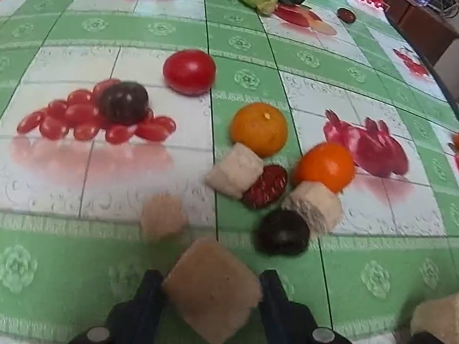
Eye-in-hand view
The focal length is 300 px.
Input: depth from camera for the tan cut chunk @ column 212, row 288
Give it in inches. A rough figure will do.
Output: Approximately 4in.
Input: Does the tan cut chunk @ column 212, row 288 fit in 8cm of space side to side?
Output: Yes.
